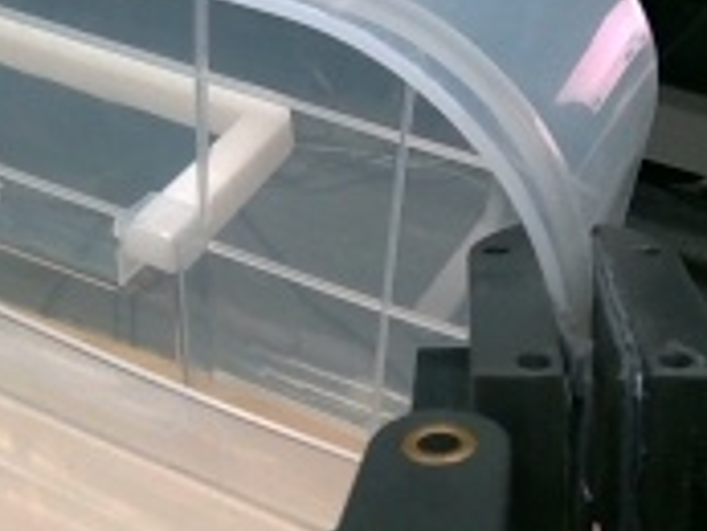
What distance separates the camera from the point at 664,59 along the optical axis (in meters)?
1.715

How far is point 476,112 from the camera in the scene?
111mm

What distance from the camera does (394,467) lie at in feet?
0.228

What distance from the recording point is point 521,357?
3.26 inches

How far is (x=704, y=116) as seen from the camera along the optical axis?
1.489 m

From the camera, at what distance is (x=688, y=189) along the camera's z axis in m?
1.953

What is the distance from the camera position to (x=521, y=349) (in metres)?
0.083

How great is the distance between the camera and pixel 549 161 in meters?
0.109

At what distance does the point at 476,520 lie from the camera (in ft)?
0.207
